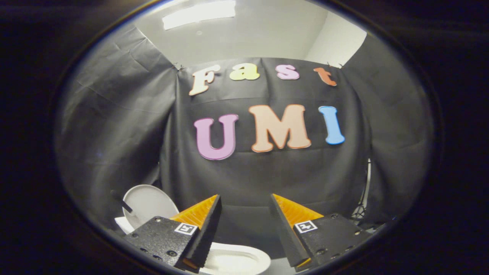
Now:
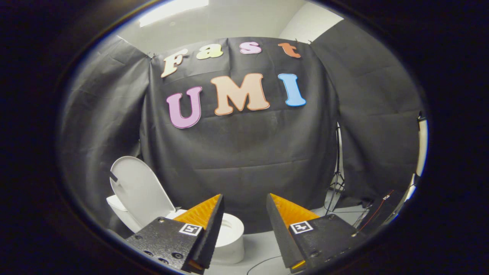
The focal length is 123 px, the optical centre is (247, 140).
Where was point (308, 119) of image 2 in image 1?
[345, 158]
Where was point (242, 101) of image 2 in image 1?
[282, 138]
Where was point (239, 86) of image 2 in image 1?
[280, 119]
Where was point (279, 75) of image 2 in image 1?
[319, 108]
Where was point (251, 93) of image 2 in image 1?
[293, 128]
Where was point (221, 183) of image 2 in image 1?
[249, 220]
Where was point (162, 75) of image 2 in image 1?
[190, 92]
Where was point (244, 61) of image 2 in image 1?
[283, 88]
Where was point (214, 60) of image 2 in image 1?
[250, 84]
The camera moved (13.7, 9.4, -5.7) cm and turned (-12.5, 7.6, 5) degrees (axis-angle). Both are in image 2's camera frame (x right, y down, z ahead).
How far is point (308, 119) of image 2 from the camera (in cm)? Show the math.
In image 1: (345, 158)
Lens distortion: too large to triangulate
Depth by eye ≈ 71.3 cm
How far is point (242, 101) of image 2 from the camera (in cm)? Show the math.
In image 1: (282, 138)
Lens distortion: too large to triangulate
Depth by eye ≈ 73.4 cm
